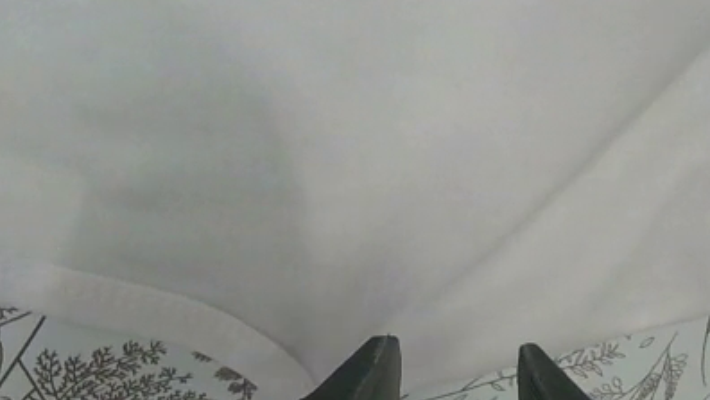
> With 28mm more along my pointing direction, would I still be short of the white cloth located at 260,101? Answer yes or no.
Yes
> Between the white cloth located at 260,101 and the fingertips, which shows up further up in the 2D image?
The white cloth located at 260,101
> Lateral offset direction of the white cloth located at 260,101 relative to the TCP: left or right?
Left
